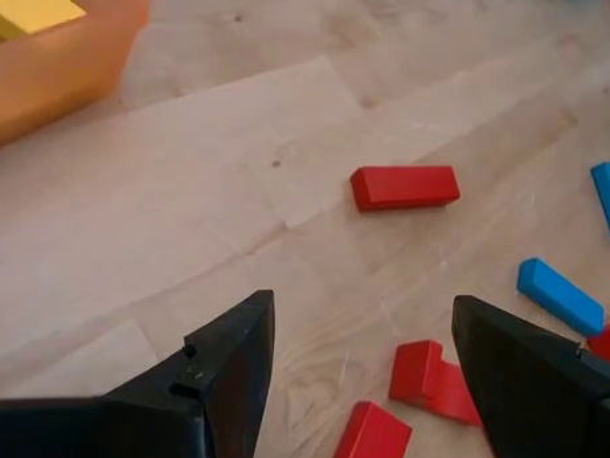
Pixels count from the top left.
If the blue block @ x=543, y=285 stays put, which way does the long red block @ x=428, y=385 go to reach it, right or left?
right
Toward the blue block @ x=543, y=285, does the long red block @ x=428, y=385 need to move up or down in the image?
up
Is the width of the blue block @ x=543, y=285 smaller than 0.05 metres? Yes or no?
yes
